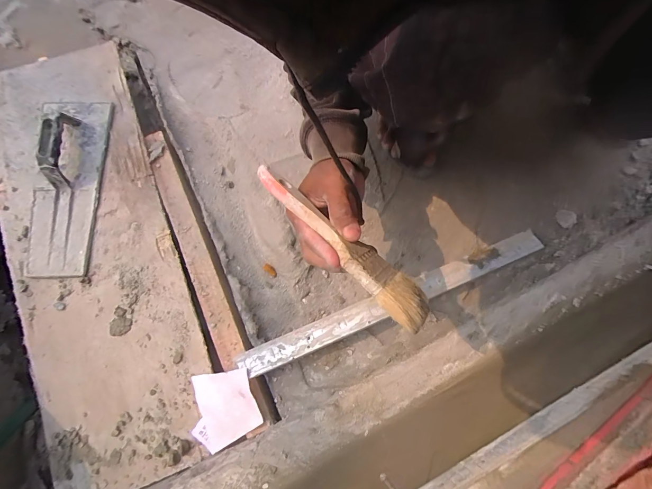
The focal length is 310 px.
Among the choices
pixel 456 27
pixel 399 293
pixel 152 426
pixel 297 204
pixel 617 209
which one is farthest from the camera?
pixel 617 209

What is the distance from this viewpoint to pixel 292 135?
544 millimetres

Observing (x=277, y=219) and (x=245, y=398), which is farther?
(x=277, y=219)

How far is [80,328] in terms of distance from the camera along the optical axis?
46.2 centimetres

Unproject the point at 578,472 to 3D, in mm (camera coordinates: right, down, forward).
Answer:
(146, 132, 181)

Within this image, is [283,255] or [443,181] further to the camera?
[443,181]

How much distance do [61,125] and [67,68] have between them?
17.1 cm

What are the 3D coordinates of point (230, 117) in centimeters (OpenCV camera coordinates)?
(-16.9, -22.5, 55.4)

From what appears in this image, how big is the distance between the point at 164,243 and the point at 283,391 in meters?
0.29

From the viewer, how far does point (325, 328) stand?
427 millimetres

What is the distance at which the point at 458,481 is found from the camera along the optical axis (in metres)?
0.20

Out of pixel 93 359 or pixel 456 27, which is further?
pixel 93 359

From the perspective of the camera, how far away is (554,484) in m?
0.18

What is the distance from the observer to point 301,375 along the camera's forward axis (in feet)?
1.42

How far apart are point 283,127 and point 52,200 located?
0.39 meters

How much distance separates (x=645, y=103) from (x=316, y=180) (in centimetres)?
55.3

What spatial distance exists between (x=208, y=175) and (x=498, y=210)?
1.575 ft

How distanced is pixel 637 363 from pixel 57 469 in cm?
65.3

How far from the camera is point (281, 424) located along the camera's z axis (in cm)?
39.4

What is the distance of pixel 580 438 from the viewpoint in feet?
0.64

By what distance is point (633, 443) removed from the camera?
7.18 inches

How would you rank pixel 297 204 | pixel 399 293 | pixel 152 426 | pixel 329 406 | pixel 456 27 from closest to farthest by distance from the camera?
pixel 456 27
pixel 399 293
pixel 297 204
pixel 329 406
pixel 152 426

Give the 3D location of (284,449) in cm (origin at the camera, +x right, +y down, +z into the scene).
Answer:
(-4.9, 24.4, 37.2)
